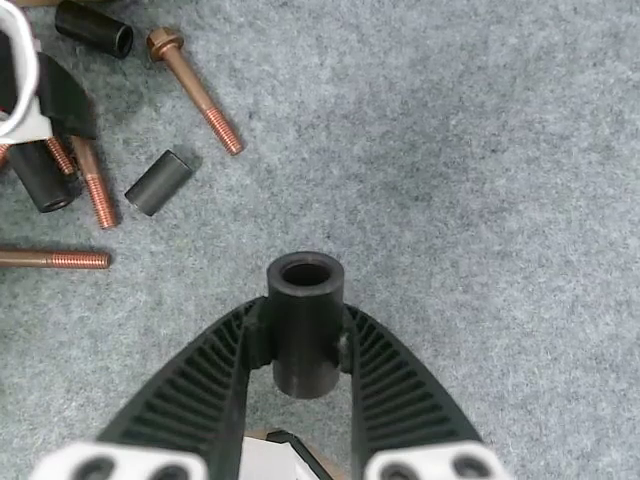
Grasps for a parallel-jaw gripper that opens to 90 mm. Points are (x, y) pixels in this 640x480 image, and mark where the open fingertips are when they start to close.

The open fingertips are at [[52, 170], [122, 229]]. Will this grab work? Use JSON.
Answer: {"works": false, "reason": "misses"}

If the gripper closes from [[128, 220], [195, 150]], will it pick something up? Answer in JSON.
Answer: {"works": true}

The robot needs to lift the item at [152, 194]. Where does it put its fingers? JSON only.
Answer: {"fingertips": [[133, 160], [190, 208]]}

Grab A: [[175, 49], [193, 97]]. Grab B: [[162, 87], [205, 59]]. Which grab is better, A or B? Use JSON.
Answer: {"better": "B", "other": "too_narrow"}

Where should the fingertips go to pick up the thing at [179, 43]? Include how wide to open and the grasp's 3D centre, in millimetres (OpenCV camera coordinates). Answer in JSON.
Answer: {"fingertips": [[162, 102], [222, 68]], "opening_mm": 38, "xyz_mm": [-76, -86, 252]}

